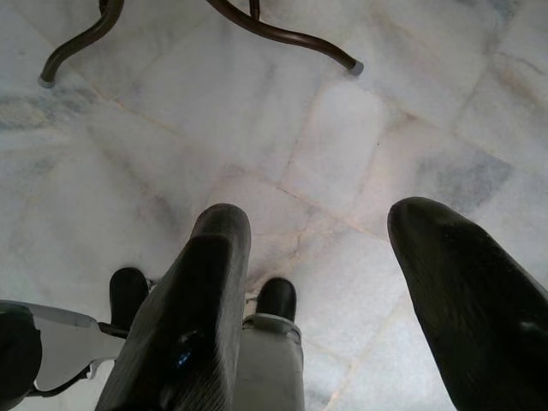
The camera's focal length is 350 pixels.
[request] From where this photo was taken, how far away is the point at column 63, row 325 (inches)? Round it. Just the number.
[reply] 15
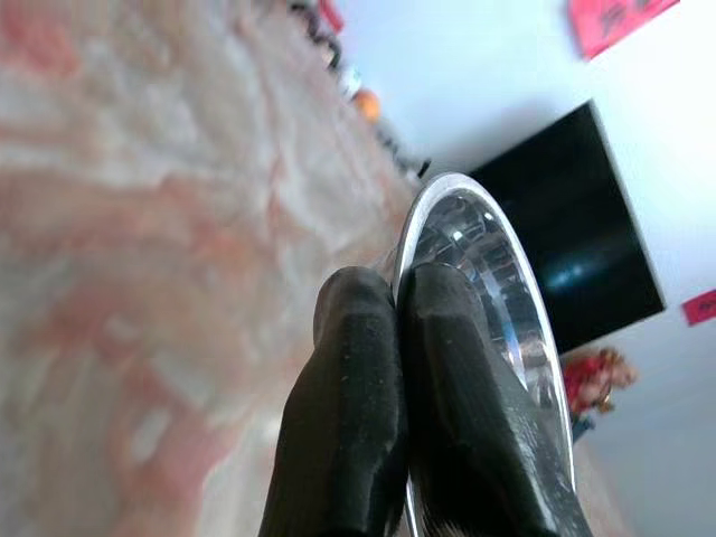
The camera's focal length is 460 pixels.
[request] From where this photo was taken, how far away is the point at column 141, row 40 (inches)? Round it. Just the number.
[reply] 12
